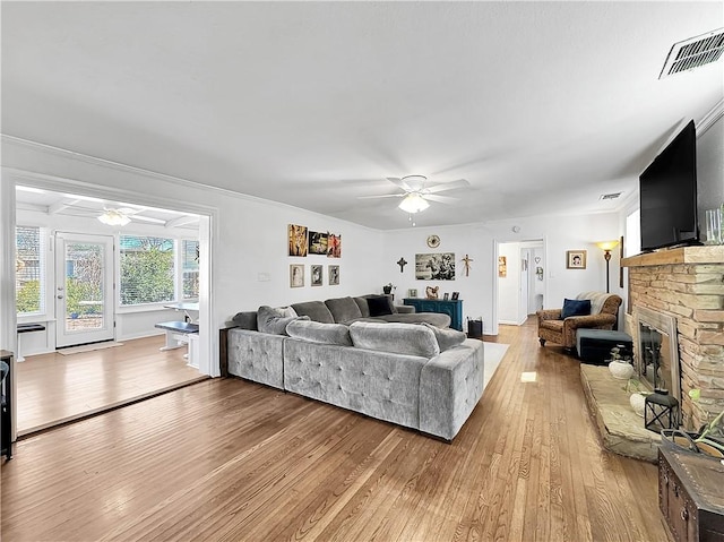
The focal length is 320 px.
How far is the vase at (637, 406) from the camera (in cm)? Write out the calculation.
Edges: (640, 392), (638, 416)
Actual size ≈ 18.9 cm
Size in pixels = √((640 − 638)² + (416 − 392)²) = 24 px
Depth = focal length × actual size ÷ size in pixels = 320 × 18.9 ÷ 24 = 252.0 cm
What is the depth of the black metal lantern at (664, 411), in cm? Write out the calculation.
Edges: (660, 390), (660, 433)
Actual size ≈ 30.9 cm
Size in pixels = 433 − 390 = 43 px
Depth = focal length × actual size ÷ size in pixels = 320 × 30.9 ÷ 43 = 230.0 cm
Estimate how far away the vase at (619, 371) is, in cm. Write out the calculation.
Edges: (608, 369), (633, 369)
Actual size ≈ 26.3 cm
Size in pixels = 633 − 608 = 25 px
Depth = focal length × actual size ÷ size in pixels = 320 × 26.3 ÷ 25 = 336.6 cm
